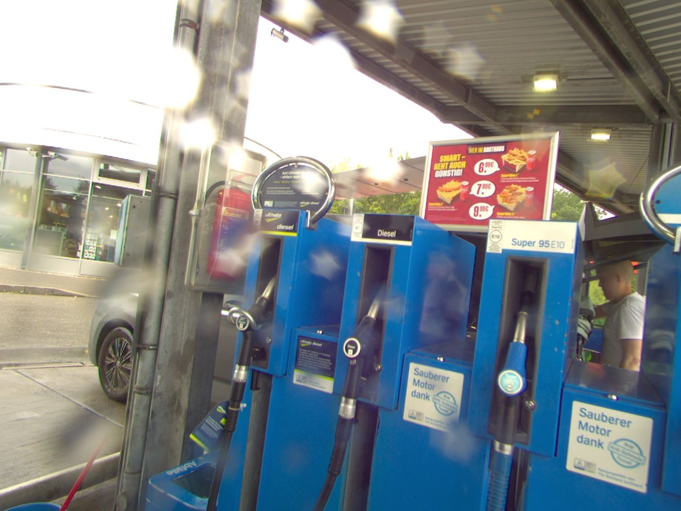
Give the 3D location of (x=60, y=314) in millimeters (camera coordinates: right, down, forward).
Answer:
(-5145, 1039, 7882)

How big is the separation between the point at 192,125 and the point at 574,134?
164 centimetres

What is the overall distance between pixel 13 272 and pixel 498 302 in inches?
542

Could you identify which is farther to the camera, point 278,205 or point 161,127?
point 161,127

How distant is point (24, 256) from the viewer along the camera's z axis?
42.9ft

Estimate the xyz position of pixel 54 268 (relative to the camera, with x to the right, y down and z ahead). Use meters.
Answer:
(-8.79, 0.37, 13.25)

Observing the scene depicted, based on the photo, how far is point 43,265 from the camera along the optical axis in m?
13.2

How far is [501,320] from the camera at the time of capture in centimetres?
225

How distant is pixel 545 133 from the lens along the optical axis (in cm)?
122

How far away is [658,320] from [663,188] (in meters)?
7.75

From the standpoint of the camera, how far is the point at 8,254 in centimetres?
1345

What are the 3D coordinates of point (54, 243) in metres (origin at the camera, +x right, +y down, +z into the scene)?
(-9.14, -0.35, 13.77)

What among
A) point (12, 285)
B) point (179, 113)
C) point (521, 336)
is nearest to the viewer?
point (179, 113)

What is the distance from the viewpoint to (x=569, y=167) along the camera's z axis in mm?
1265

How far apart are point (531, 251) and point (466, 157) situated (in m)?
0.42

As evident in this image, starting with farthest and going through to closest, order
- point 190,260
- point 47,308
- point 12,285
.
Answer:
1. point 12,285
2. point 47,308
3. point 190,260

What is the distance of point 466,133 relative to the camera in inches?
54.8

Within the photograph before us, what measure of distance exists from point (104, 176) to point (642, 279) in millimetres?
18631

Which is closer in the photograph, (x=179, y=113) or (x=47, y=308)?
(x=179, y=113)

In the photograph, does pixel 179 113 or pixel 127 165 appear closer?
pixel 179 113

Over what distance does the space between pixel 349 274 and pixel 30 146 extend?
1566 cm

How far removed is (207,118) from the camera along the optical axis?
2.07m

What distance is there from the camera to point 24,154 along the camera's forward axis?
1468 cm
